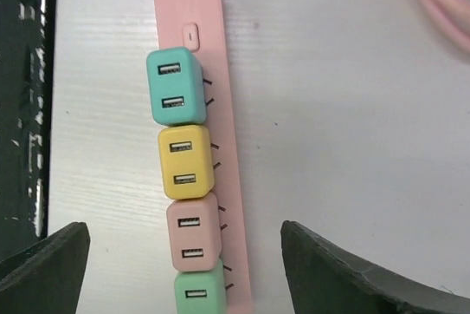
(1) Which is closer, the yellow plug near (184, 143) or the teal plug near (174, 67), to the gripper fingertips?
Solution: the yellow plug
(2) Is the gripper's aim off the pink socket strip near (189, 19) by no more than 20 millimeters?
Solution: yes
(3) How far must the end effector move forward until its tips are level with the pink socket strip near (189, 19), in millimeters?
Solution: 154 millimeters
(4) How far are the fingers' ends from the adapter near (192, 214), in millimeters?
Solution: 59 millimeters
